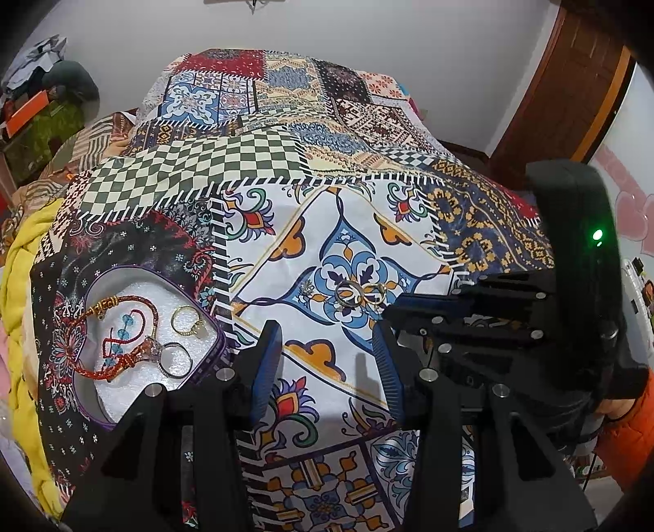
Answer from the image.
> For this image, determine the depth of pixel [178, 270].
Roughly 6.4 inches from the viewpoint.
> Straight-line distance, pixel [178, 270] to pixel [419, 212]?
Approximately 8.7 inches.
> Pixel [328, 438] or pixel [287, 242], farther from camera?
Pixel [287, 242] is more distant.
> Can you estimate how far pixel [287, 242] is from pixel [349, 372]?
Roughly 4.2 inches in a straight line.
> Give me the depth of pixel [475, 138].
The camera is 68.4 inches from pixel [475, 138].
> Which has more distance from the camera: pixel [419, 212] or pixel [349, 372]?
Pixel [419, 212] sits farther back.
